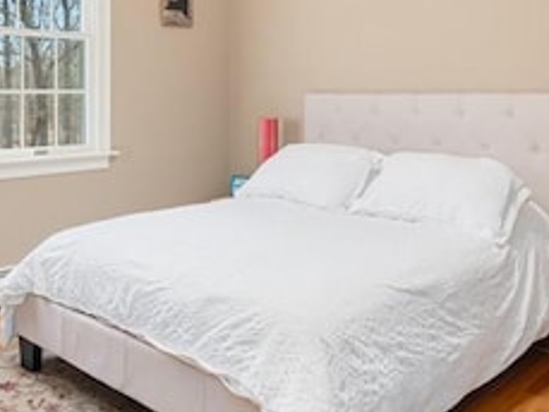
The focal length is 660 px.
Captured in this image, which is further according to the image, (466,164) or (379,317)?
(466,164)

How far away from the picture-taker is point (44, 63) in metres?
3.60

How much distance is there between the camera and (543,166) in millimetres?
3304

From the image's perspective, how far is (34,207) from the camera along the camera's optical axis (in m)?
3.59

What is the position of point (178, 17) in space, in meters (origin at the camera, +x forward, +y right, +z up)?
(4.16, -0.64, 1.24)

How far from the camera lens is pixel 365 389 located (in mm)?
1924

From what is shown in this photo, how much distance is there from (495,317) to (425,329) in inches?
21.2

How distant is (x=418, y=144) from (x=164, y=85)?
161 cm

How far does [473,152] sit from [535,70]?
49 cm

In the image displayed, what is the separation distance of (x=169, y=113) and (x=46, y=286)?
1940 mm

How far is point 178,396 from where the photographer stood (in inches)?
83.4

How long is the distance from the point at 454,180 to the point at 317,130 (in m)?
1.22

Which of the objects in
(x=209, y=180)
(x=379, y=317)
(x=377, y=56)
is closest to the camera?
(x=379, y=317)

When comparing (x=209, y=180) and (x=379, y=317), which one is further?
(x=209, y=180)

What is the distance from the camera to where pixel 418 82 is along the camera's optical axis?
3735 millimetres

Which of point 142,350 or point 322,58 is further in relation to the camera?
point 322,58

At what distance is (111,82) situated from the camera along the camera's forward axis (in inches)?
151

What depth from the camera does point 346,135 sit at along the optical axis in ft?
13.0

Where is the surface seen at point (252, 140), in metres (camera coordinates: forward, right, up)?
(4.61, -0.17, 0.48)

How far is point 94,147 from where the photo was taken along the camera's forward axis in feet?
12.8

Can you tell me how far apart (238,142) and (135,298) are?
260cm

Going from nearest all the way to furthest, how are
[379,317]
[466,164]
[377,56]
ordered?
[379,317], [466,164], [377,56]

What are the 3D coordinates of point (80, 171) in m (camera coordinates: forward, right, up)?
(3.79, -1.15, 0.21)
